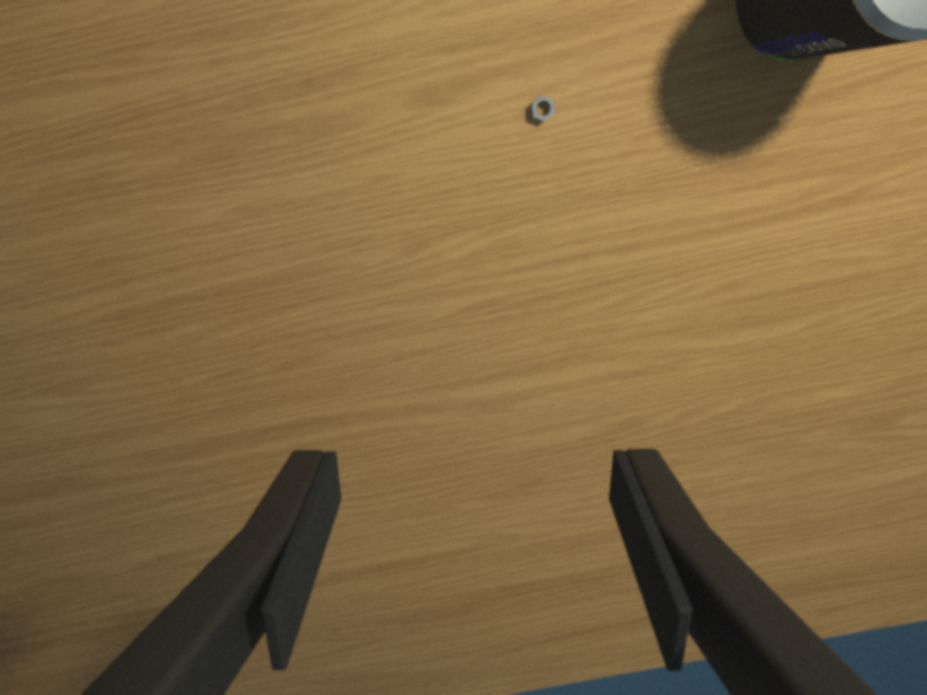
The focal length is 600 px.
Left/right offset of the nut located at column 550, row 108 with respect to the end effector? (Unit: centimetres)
4.6 centimetres to the right or so.
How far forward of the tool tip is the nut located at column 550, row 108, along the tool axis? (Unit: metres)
Approximately 0.281 metres.
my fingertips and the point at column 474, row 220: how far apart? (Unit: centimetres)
Looks like 28.4 centimetres.
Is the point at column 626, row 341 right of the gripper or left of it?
Right, no doubt.
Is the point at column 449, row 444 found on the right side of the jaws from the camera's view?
no
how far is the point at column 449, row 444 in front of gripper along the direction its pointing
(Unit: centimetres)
Something like 27.8 centimetres.
